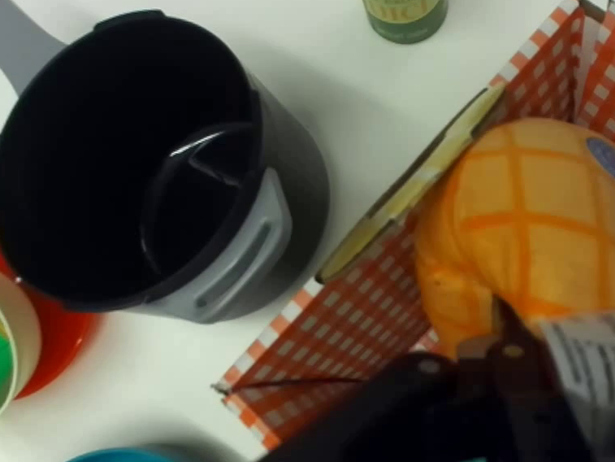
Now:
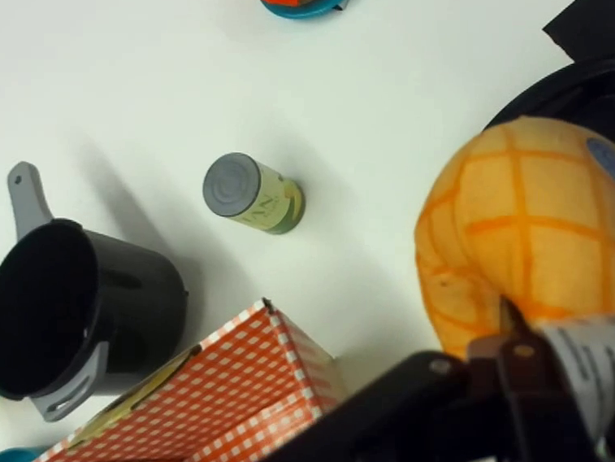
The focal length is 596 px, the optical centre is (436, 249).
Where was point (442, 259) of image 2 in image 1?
moved
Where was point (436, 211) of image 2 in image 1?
moved
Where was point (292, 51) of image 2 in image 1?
out of view
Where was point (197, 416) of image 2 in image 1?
hidden
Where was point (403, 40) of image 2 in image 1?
out of view
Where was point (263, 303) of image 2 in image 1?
out of view
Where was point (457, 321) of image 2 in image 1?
moved
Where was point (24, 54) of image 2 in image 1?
out of view
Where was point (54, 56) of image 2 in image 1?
out of view
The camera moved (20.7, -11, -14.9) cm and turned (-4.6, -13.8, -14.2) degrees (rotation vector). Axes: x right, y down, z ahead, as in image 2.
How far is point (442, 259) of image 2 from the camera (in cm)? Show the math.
In image 1: it moved, so can't triangulate
Depth by eye ≈ 14.9 cm
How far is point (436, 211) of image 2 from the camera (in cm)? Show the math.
In image 1: it moved, so can't triangulate
Depth by eye ≈ 14.9 cm
